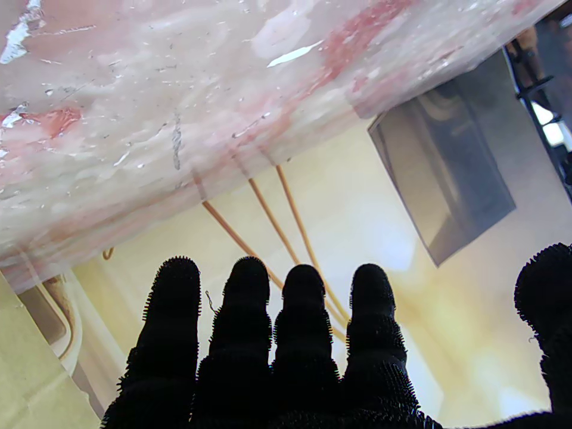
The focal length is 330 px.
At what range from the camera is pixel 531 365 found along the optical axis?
785 millimetres

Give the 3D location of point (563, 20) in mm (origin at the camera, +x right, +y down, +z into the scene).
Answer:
(1224, -857, 1369)

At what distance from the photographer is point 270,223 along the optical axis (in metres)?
0.635

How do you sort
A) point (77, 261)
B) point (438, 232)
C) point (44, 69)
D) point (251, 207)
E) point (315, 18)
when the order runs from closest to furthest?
point (44, 69)
point (315, 18)
point (77, 261)
point (251, 207)
point (438, 232)

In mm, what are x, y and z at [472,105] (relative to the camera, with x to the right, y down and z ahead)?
(510, -299, 868)

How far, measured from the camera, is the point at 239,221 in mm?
615

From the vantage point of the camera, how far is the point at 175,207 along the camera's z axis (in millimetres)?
465

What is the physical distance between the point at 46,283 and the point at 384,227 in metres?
0.619

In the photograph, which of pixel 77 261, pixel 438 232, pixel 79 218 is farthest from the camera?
pixel 438 232

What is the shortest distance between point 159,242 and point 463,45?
23.04 inches

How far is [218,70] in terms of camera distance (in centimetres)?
18.9

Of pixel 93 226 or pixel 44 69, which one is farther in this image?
pixel 93 226

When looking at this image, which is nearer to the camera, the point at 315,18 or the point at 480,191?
the point at 315,18

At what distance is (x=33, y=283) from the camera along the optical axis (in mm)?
421

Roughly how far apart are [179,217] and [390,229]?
17.67 inches

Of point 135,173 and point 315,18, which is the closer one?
point 315,18

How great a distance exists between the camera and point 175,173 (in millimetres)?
324

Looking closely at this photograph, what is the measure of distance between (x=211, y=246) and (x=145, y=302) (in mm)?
136

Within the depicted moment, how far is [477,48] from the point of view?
0.586 meters

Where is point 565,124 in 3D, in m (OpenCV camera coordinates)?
(1.124, -0.363, 1.248)

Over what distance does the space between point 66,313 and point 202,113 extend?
0.421 meters

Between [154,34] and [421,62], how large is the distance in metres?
0.437

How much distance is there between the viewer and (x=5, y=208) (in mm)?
207
